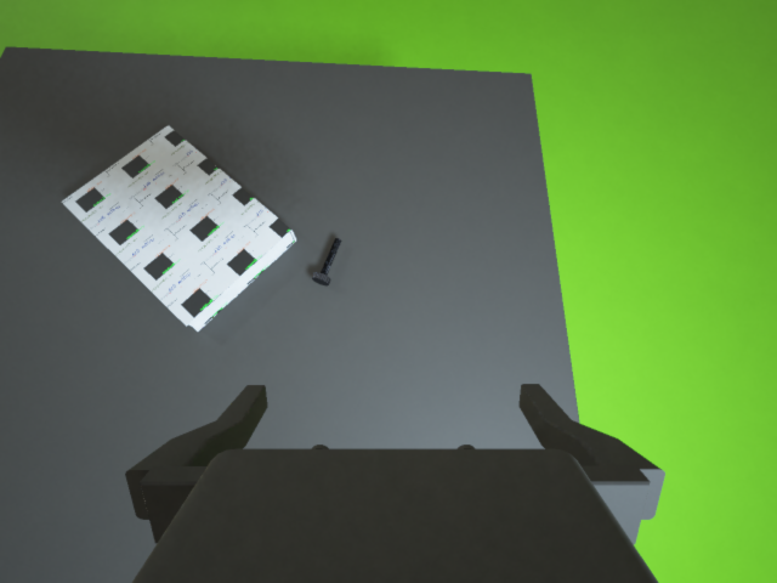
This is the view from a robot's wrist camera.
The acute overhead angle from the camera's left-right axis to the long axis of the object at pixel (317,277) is 71 deg.
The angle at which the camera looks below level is 71 deg.
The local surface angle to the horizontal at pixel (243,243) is 0 deg.
